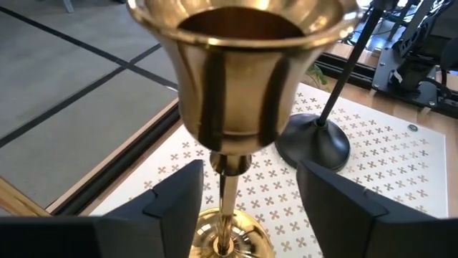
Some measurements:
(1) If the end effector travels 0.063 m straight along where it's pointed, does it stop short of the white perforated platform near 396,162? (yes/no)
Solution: Yes
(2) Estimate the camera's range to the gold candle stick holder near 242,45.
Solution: The depth is 0.044 m.
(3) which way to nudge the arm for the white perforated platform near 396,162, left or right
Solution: Pretty sure it's right.
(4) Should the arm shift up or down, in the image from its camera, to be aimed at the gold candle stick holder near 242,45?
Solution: Needs to go up.
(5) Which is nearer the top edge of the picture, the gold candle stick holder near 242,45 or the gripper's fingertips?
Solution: The gold candle stick holder near 242,45 is nearer the top of the picture than the gripper's fingertips.
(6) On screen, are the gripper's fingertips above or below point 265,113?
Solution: In the picture, the gripper's fingertips are below point 265,113.
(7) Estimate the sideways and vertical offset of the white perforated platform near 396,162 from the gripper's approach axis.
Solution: It's 0.142 m right and 0.043 m down in the gripper's frame.
